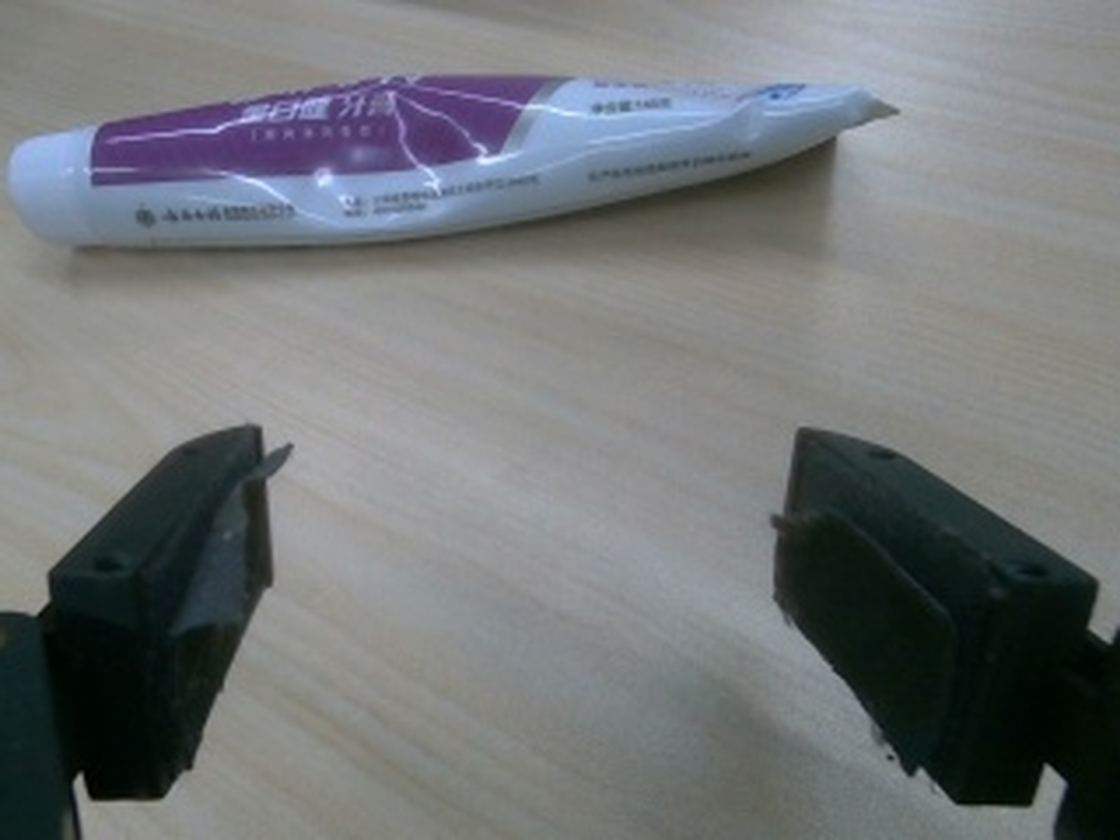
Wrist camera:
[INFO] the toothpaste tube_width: 35mm
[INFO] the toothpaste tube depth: 173mm
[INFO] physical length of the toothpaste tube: 195mm
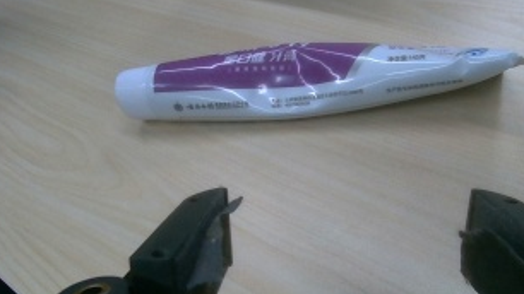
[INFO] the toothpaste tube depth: 183mm
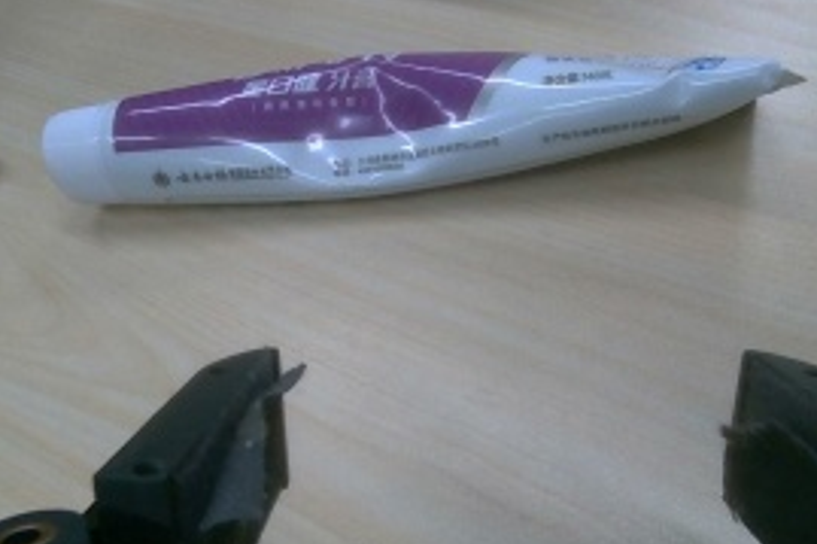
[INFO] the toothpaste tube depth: 175mm
